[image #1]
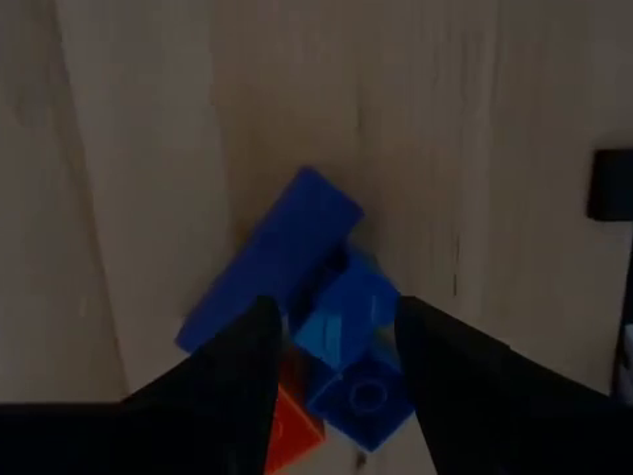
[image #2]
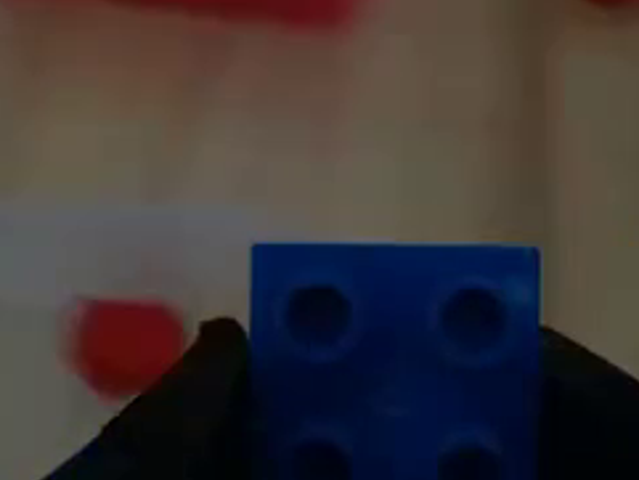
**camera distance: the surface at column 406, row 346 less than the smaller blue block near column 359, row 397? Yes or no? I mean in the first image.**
yes

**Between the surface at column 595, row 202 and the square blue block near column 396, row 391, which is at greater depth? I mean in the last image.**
the surface at column 595, row 202

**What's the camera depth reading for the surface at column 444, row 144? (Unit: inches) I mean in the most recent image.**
approx. 12.2 inches

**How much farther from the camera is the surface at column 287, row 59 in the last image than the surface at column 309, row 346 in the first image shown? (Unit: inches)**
7.8 inches

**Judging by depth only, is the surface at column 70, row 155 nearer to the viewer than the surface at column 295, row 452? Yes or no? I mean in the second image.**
no

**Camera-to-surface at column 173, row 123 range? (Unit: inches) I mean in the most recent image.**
approx. 12.6 inches

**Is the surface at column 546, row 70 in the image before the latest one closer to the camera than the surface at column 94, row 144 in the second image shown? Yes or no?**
yes

